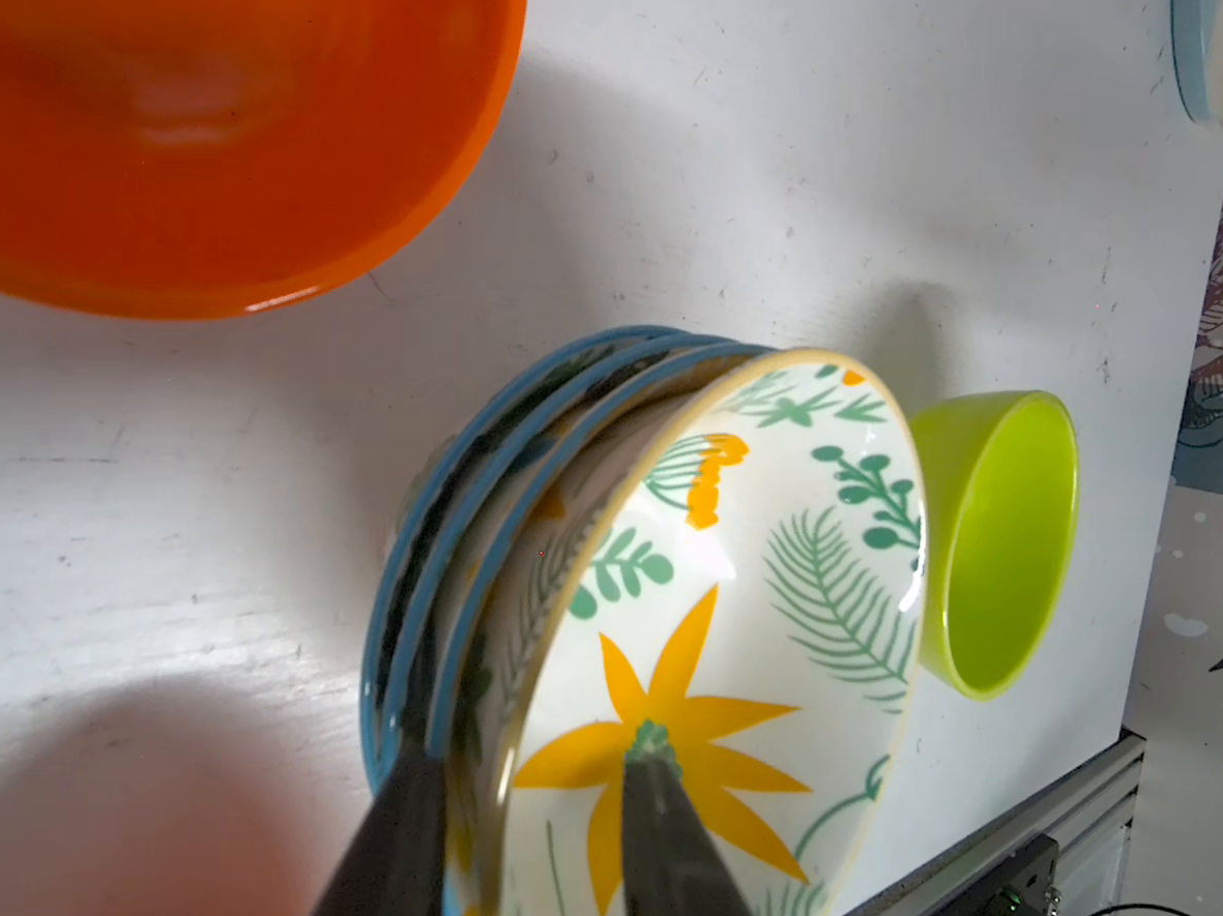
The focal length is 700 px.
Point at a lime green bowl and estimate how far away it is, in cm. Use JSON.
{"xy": [984, 526], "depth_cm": 30.1}
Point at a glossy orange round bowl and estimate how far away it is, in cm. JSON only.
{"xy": [114, 34], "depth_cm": 12.4}
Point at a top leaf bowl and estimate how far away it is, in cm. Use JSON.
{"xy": [715, 647], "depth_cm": 17.2}
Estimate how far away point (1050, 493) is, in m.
0.29
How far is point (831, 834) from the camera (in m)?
0.15
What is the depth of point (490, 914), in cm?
8.6
